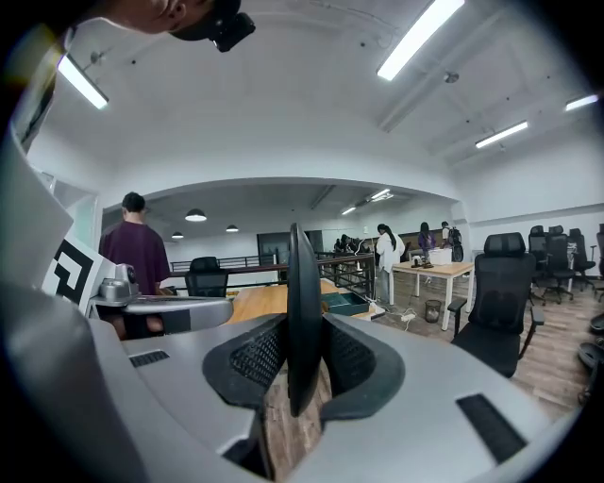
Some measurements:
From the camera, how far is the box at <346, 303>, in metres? Roughly 0.87 m.
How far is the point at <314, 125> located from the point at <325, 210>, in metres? Roughly 5.36 m.
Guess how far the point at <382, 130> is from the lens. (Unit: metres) Roughly 2.35 m.
